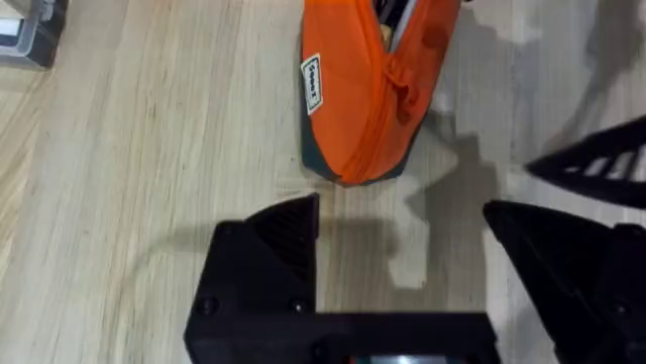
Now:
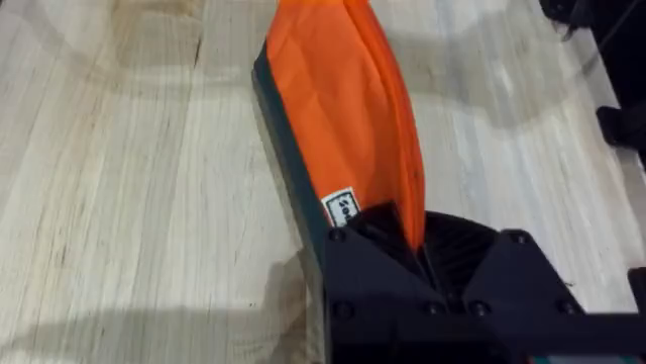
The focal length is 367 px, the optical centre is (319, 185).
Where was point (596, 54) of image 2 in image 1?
out of view
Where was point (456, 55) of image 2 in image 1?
out of view
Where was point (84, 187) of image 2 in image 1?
[165, 59]
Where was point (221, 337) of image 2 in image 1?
[268, 179]
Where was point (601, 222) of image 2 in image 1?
out of view
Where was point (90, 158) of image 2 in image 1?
[169, 36]
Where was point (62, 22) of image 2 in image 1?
out of view
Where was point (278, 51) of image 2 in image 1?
out of view
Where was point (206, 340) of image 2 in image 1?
[257, 180]
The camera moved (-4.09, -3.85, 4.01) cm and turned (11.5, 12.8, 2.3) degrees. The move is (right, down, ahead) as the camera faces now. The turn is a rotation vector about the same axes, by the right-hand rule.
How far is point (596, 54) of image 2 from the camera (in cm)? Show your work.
Same point in image 1: out of view, so can't triangulate
Depth by eye ≈ 43.5 cm
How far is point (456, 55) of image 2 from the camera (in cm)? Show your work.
Same point in image 1: out of view, so can't triangulate
Depth by eye ≈ 37.0 cm
